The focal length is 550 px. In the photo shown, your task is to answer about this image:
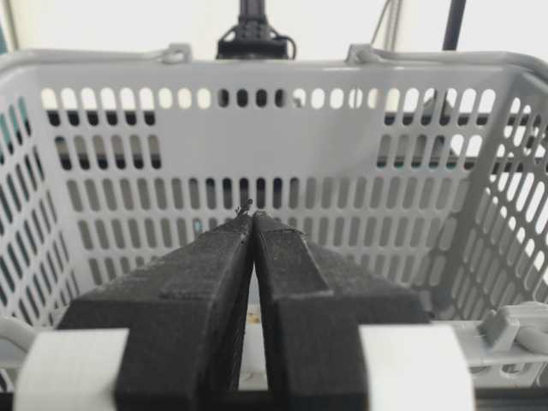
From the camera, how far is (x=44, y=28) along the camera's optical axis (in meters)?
1.095

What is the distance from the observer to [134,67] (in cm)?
35.9

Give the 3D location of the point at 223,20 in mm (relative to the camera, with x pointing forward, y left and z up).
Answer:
(1076, 79, 358)

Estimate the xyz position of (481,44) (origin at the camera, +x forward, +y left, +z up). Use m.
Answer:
(1.207, -0.484, 0.352)

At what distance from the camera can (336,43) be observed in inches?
43.97

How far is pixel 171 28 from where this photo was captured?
1086 millimetres

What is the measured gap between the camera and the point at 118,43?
110.4 cm

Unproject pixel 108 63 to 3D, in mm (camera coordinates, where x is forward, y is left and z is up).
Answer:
(357, 102, 91)

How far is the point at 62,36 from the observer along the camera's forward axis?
1.102 m

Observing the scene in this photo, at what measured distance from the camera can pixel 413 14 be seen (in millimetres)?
1136

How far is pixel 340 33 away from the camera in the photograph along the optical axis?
110.8cm

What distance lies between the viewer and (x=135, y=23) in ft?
3.553
